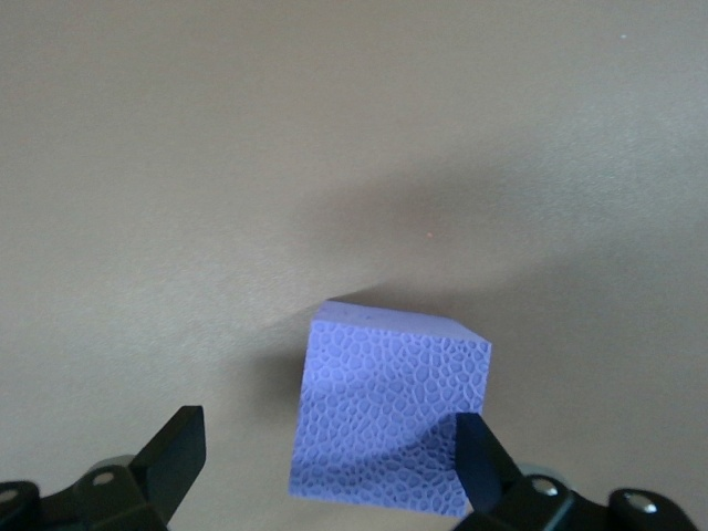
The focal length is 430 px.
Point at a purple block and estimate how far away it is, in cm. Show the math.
Position in the image: (389, 376)
Edge pixels: (301, 397), (453, 419)
Size in pixels = √((453 - 301)² + (419 - 397)²) = 154 px
Real size ≈ 5.1 cm
Depth = focal length · real size / size in pixels = 430 · 5.1 / 154 = 14.2 cm
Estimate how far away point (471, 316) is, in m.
0.20
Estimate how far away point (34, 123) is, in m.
0.20
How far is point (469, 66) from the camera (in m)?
0.20
